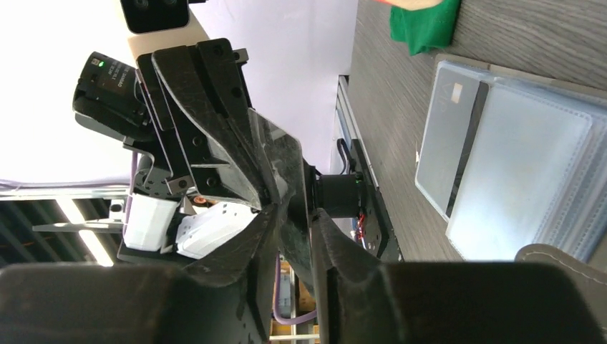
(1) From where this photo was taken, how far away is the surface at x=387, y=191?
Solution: 14.3 inches
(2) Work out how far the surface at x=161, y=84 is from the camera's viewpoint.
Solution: 7.8 inches
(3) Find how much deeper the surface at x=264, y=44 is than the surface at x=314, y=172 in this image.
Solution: 6.3 inches
